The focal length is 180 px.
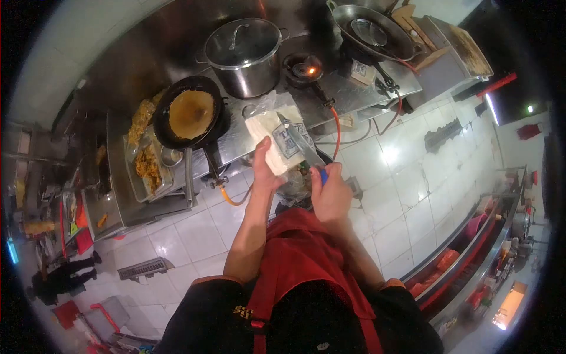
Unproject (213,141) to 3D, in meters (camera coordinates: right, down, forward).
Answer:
(-0.291, -0.161, 0.761)

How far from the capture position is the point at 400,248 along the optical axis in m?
1.428

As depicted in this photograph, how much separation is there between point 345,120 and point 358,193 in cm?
64.1

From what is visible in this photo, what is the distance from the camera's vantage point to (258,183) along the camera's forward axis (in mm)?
373

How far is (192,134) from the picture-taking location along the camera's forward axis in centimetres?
65.4

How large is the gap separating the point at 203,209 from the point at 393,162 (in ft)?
5.811

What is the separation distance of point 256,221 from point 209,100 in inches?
21.63

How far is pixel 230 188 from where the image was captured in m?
1.258

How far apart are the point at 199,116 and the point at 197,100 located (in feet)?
0.253

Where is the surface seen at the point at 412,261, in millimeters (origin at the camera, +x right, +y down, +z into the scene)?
(1437, 895, 1414)

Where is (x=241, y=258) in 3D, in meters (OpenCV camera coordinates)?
(-0.083, 0.174, 0.362)

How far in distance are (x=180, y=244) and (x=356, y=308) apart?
1633 mm

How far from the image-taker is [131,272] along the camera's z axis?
4.487 ft

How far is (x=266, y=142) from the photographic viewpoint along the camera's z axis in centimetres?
32.9

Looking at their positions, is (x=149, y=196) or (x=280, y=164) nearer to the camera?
(x=280, y=164)

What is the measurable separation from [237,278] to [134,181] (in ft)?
2.778

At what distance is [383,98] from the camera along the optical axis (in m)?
0.826

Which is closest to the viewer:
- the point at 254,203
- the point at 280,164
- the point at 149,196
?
the point at 280,164

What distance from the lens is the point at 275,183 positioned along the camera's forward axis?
15.16 inches

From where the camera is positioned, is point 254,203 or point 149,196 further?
point 149,196

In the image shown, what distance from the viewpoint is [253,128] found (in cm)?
33.2

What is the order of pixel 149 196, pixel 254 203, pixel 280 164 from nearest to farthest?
1. pixel 280 164
2. pixel 254 203
3. pixel 149 196
